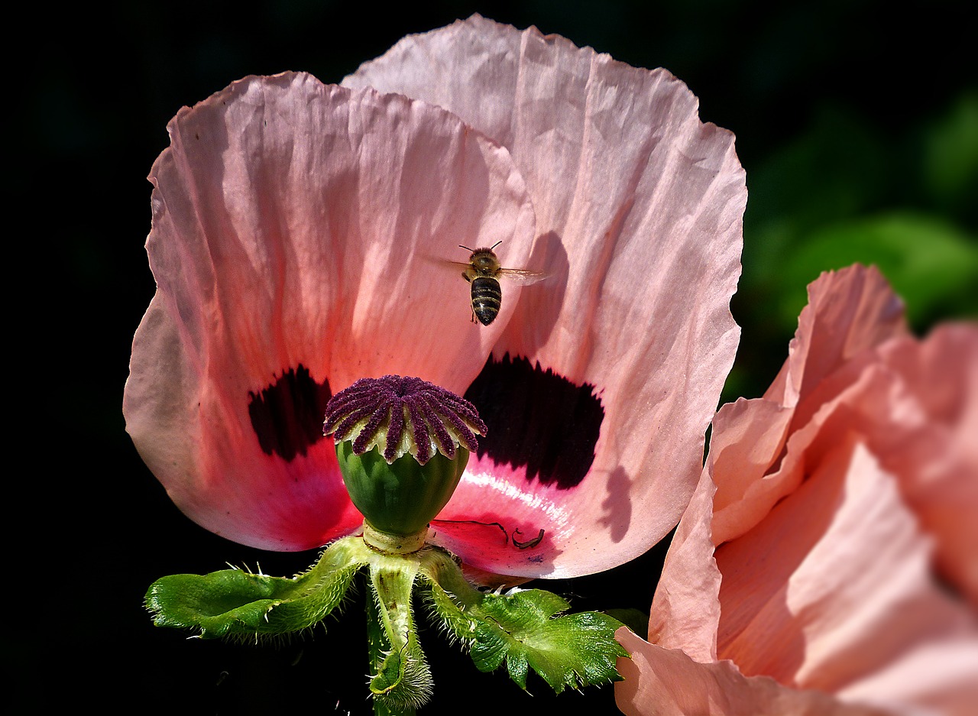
Along the camera's viewing axis, pixel (256, 385) is 32.4 centimetres out.
The distance of the pink poppy flower at (379, 290) from the poppy seed capsule at (401, 448) is about 3.7 centimetres.
By my estimate, the poppy seed capsule at (401, 448) is 30.5 centimetres from the camera.
